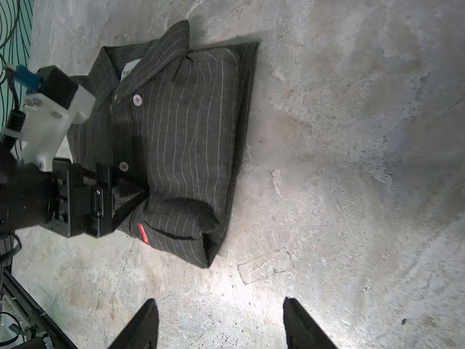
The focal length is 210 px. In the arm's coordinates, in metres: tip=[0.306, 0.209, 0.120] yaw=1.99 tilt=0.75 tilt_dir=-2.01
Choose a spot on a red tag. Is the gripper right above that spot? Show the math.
Red tag: at (144, 234)
Where the gripper would land: (282, 256)
Gap right in the picture ≈ -0.164 m
Gap up in the picture ≈ 0.011 m
Picture right, in the arm's axes = (cos(yaw), sin(yaw)) = (cos(1.99), sin(1.99)) = (-0.407, 0.913)
Picture up, in the arm's axes = (-sin(yaw), cos(yaw)) = (-0.913, -0.407)
Move = gap right * picture right + gap up * picture up = -0.164 * (-0.407, 0.913) + 0.011 * (-0.913, -0.407) = (0.057, -0.154) m
New position = tip + move = (0.306, 0.209) + (0.057, -0.154) = (0.363, 0.055) m
Distance to move = sqrt(0.057^2 + (-0.154)^2) = 0.164 m
Lined up (within 0.02 m)? 0.164 >= 0.02, so no
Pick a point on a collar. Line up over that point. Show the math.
Collar: at (157, 59)
Where the gripper would land: (282, 256)
Gap right in the picture ≈ -0.127 m
Gap up in the picture ≈ 0.198 m
Picture right, in the arm's axes = (cos(yaw), sin(yaw)) = (cos(1.99), sin(1.99)) = (-0.407, 0.913)
Picture up, in the arm's axes = (-sin(yaw), cos(yaw)) = (-0.913, -0.407)
Move = gap right * picture right + gap up * picture up = -0.127 * (-0.407, 0.913) + 0.198 * (-0.913, -0.407) = (-0.129, -0.197) m
New position = tip + move = (0.306, 0.209) + (-0.129, -0.197) = (0.177, 0.012) m
Distance to move = sqrt((-0.129)^2 + (-0.197)^2) = 0.235 m
Lined up already (within 0.02 m)? 0.235 >= 0.02, so no
